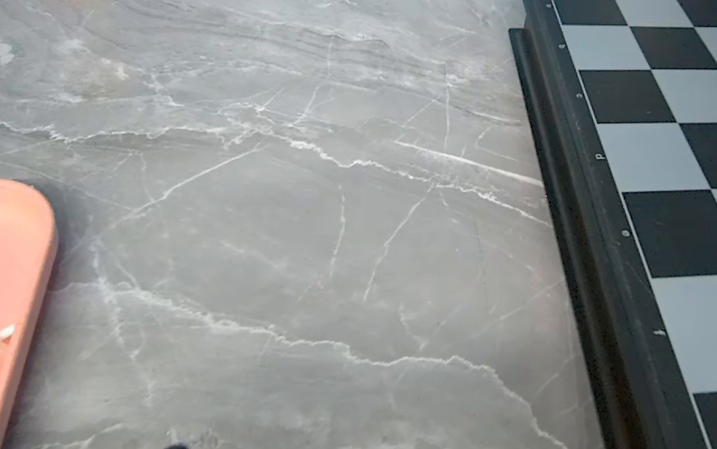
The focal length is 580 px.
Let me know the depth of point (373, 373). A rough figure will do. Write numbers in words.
eight inches

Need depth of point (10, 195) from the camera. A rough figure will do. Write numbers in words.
ten inches

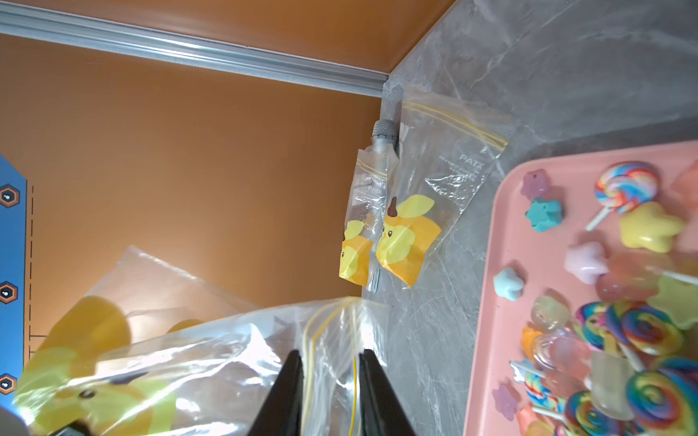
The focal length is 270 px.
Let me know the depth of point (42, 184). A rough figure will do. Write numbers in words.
twenty-one inches

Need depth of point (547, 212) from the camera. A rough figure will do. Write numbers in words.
eight inches

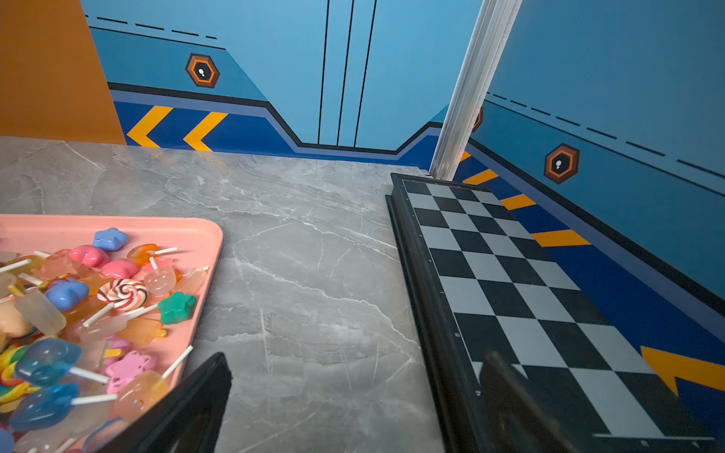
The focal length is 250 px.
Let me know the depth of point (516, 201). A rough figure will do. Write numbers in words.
fifteen inches

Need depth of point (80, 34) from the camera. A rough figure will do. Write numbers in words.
fourteen inches

